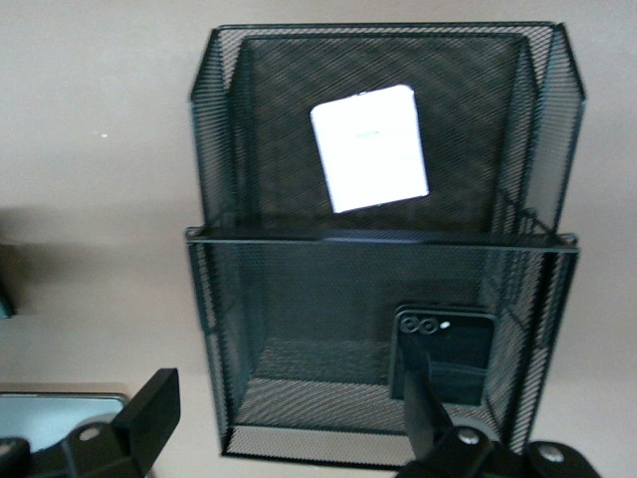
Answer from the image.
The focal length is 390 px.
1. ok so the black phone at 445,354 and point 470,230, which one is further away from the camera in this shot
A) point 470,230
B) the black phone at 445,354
A
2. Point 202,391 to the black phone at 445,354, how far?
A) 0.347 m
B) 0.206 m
A
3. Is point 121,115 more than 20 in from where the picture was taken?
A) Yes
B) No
B
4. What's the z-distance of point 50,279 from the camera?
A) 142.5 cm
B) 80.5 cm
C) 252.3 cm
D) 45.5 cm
D
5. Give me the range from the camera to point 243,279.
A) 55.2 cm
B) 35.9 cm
B
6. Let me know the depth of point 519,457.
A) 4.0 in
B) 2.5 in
A
